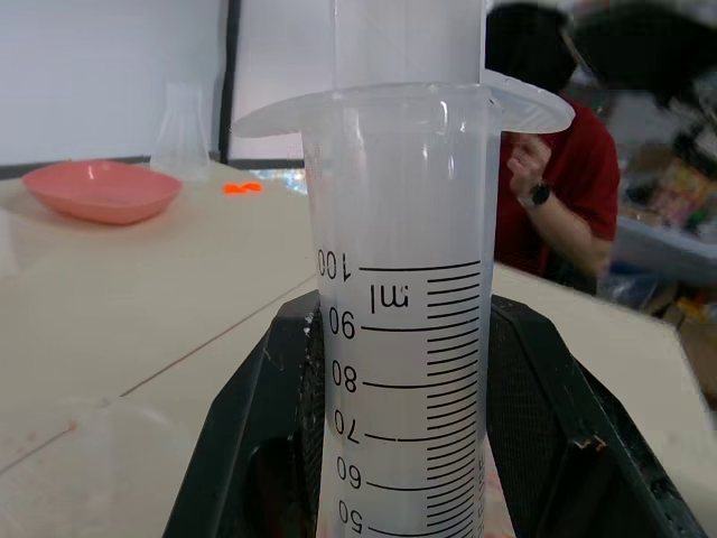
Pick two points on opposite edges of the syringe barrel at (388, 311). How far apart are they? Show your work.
Actual size ≈ 3.1 cm
Edge pixels: (320, 311), (490, 311)
Apparent size = 490 - 320 = 170 px
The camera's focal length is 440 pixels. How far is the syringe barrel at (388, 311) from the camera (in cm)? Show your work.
Distance from the camera = focal length × actual size / apparent size = 440 × 3.1 / 170 = 8.0 cm
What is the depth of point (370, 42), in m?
0.074
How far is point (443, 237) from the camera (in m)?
0.074
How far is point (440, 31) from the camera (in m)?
0.072
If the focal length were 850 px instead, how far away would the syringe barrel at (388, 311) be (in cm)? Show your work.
Distance from the camera = focal length × actual size / apparent size = 850 × 3.1 / 170 = 15.5 cm
